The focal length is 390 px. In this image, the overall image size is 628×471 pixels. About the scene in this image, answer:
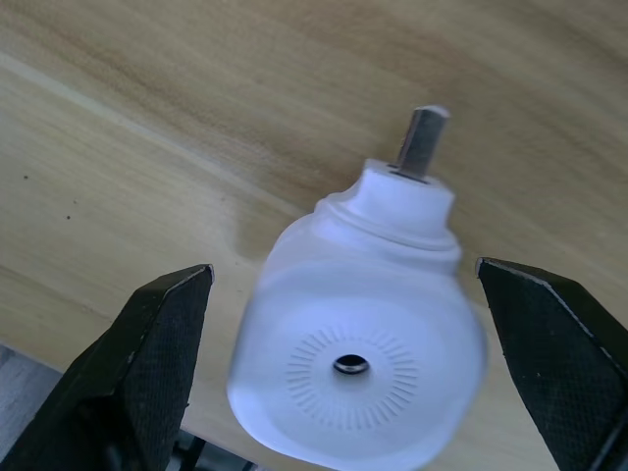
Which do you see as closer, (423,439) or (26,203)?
(423,439)

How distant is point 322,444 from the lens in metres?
0.087

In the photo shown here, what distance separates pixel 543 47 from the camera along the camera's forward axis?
0.307 feet

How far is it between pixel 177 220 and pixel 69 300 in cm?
5.2

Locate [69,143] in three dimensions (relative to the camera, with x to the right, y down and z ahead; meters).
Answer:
(-0.074, -0.027, 0.114)

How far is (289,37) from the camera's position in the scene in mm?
99

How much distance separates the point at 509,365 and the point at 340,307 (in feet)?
0.148

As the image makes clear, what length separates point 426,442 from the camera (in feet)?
0.281

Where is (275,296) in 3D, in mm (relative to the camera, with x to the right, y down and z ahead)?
(-8, 13, 81)

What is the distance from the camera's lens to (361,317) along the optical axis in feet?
0.258

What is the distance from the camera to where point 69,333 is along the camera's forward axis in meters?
0.134

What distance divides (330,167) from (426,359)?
0.185ft

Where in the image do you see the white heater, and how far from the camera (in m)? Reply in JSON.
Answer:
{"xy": [359, 368], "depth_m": 0.085}

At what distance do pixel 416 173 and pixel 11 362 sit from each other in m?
0.145

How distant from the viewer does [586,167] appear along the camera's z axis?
4.07 inches

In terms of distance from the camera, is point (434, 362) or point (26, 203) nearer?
point (434, 362)

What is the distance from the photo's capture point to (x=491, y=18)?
0.092 meters

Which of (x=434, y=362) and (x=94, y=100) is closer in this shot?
(x=434, y=362)
